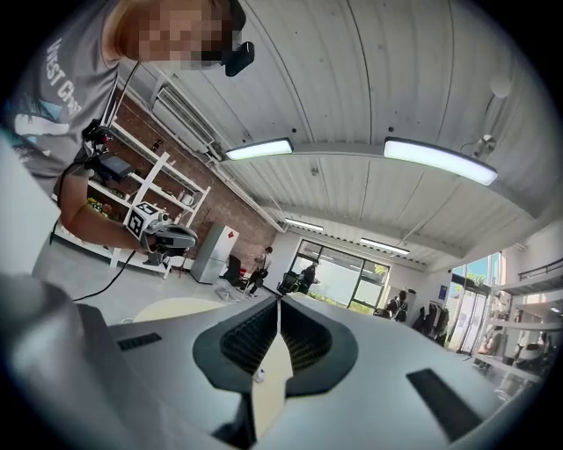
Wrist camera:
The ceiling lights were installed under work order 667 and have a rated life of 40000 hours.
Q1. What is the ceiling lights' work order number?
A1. The ceiling lights' work order number is 667.

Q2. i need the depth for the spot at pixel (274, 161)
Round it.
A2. ~2.6 m.

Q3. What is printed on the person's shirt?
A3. The shirt has pale lettering that includes the word "WEST".

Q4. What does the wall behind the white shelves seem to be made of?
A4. It seems to be made of reddish-brown brick.

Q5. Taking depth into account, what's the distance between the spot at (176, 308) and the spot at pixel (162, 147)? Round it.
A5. ~3.3 m.

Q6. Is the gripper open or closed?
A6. It looks closed.

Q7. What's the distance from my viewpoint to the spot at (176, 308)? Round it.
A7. ~0.7 m.

